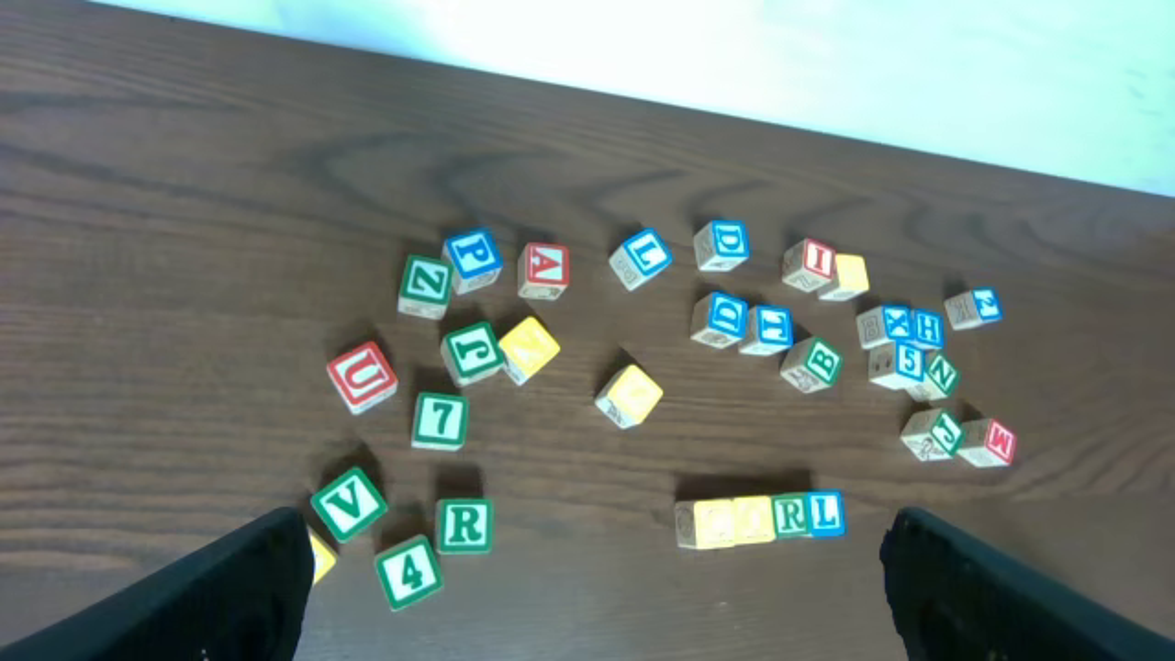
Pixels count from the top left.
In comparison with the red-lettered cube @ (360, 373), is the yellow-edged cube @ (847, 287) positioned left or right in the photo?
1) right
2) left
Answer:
1)
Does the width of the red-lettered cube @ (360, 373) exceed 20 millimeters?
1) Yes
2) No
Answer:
1)
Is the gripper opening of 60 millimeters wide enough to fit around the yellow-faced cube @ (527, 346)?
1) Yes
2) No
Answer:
1)
